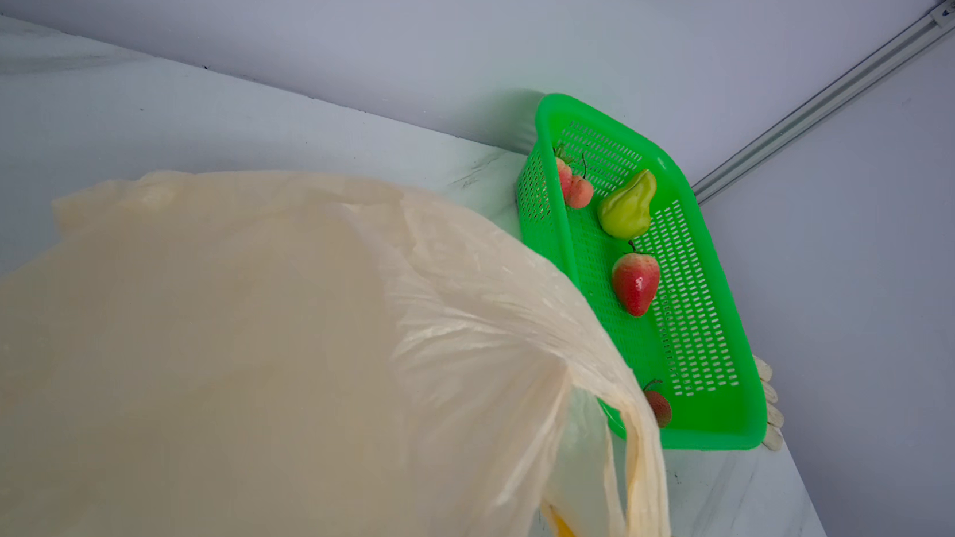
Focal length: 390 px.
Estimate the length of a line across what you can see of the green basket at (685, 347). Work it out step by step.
Actual size ≈ 39.7 cm
Edge pixels: (537, 111), (762, 439)
Size in pixels = √((762 - 537)² + (439 - 111)²) = 398 px
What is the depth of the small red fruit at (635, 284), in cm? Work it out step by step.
Actual size ≈ 5.6 cm
Edge pixels: (611, 280), (657, 288)
Size in pixels = √((657 - 611)² + (288 - 280)²) = 47 px
Distance from the camera = focal length · actual size / size in pixels = 390 · 5.6 / 47 = 46.5 cm
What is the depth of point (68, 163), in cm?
27.3
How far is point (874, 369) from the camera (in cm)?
56.3
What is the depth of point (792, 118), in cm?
62.2
